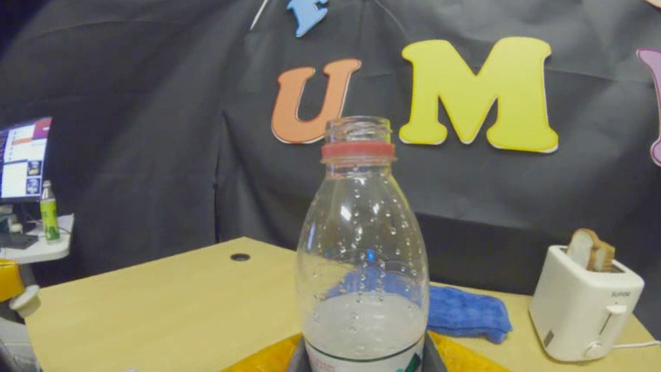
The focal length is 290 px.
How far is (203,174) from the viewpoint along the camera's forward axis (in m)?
1.035

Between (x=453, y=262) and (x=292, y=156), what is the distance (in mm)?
541

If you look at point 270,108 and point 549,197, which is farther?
point 270,108

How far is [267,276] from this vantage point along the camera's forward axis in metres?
0.599

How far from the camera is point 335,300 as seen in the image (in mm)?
91

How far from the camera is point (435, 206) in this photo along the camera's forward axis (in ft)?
1.776

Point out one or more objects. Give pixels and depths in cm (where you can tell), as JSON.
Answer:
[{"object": "water bottle", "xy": [364, 276]}, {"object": "white toaster", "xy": [584, 307], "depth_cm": 20.5}, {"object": "white lid", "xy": [25, 300]}]

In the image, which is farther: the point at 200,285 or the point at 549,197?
the point at 200,285

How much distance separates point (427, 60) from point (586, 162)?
1.427ft

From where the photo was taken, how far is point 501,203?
45.8 centimetres

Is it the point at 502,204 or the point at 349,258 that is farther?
the point at 502,204

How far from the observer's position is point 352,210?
0.098 m

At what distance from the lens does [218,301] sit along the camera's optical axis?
0.459m

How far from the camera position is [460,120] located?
520mm

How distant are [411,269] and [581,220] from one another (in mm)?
492

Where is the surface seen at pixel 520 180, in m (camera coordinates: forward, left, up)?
(0.435, -0.349, 0.020)

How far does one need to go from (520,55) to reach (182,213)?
1.184 m

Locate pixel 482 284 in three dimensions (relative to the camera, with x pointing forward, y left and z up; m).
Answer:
(0.496, -0.318, -0.234)
